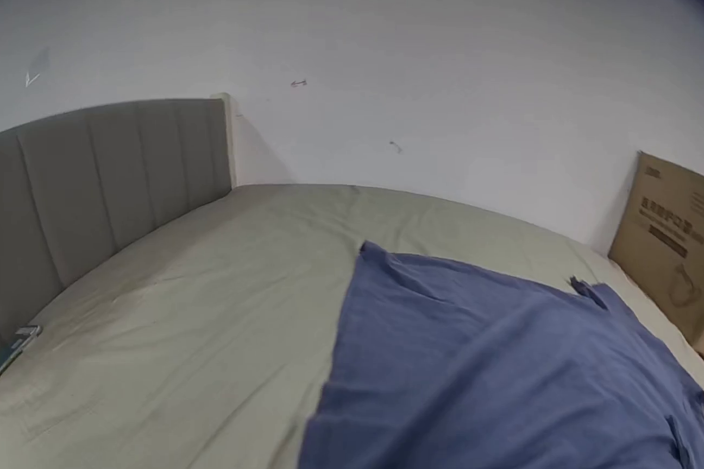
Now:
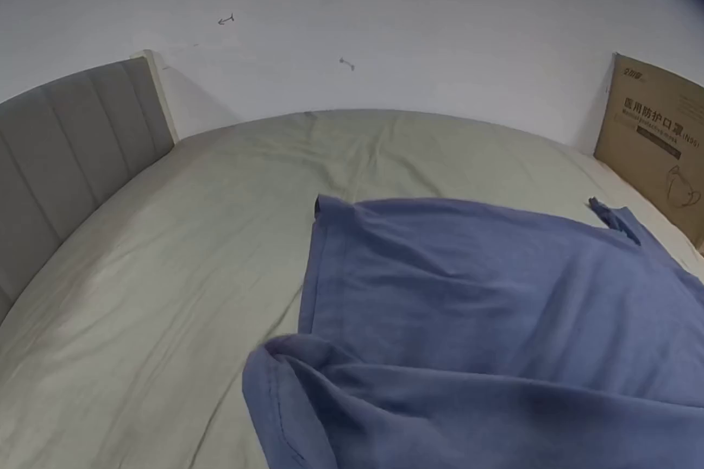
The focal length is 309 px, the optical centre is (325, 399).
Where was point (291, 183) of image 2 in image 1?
[326, 252]
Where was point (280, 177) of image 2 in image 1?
[317, 244]
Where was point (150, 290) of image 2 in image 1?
[194, 313]
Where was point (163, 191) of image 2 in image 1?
[216, 232]
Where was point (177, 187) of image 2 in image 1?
[229, 231]
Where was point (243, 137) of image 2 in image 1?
[293, 198]
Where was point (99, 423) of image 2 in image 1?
[131, 402]
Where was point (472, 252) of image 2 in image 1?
[459, 331]
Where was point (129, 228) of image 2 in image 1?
[182, 256]
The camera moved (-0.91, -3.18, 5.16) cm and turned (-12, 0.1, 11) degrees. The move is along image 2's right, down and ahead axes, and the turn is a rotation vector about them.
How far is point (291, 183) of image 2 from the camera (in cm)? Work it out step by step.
Same point in image 1: (326, 252)
Lens distortion: too large to triangulate
Estimated depth ~ 34.5 cm
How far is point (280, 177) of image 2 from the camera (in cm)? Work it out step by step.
Same point in image 1: (317, 244)
Lens distortion: too large to triangulate
Estimated depth ~ 36.2 cm
